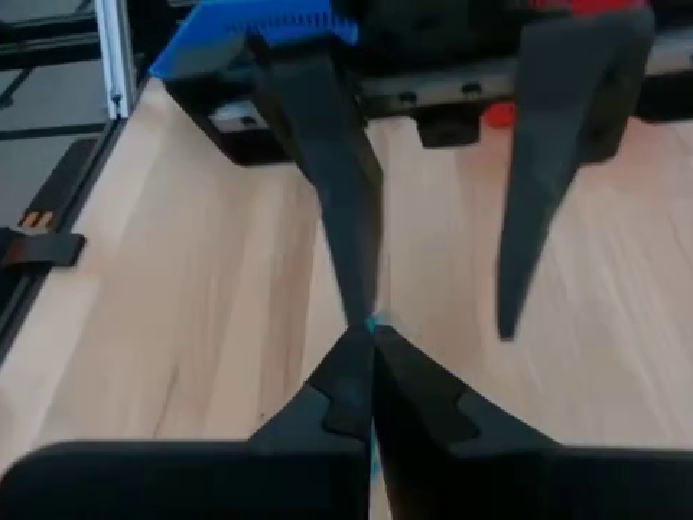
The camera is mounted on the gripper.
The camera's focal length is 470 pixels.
Given 20 inches, is the spot at pixel <477, 189> nearer the camera than that? Answer yes or no.
Answer:
Yes
Tell me how far into the scene the spot at pixel <296, 58> sits, measured from the camera.
Answer:
That's 5.7 inches.
please estimate depth for the spot at pixel <441, 223>
Answer:
Roughly 11.6 inches.
Taking depth into account, what's the distance between the spot at pixel <477, 189> and the spot at pixel <175, 421>?
Answer:
approx 8.9 inches
4 inches: is the spot at pixel <609, 377> farther than that from the camera? Answer yes or no.
Answer:
Yes
How far back from the lens is the spot at pixel <417, 202>?
Answer:
The spot at pixel <417, 202> sits about 12.1 inches away.
Give me the direct distance from the spot at pixel <441, 223> to the spot at pixel <609, 377>.
Answer:
Roughly 4.9 inches.
Judge whether the spot at pixel <175, 421> lies more than 4.6 inches away from the camera. Answer yes or no.
Answer:
Yes
